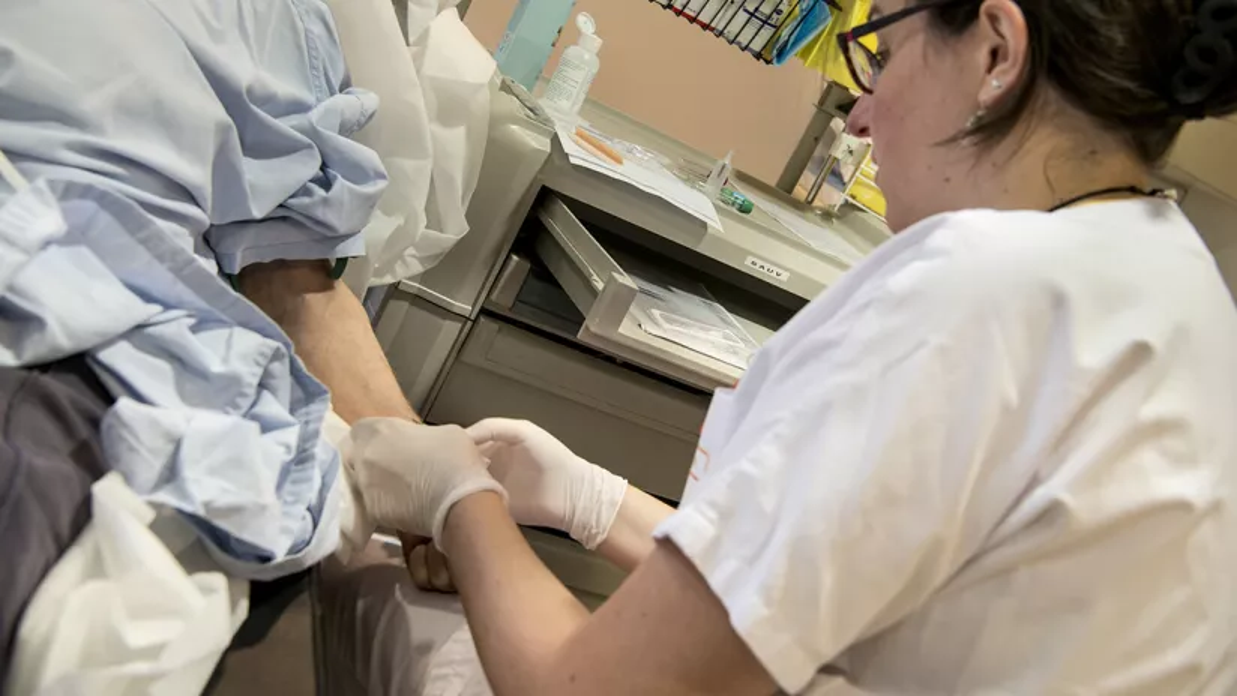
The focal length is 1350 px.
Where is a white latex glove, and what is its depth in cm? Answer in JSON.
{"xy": [550, 480], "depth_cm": 140.8}
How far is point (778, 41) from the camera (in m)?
1.957
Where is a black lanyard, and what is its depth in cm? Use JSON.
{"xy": [1108, 192], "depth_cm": 103.1}
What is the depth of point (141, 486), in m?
0.997
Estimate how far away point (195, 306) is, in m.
1.113
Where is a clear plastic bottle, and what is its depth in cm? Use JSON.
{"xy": [575, 71], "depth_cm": 183.9}
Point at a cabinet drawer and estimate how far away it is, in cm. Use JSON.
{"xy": [575, 402], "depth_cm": 170.4}
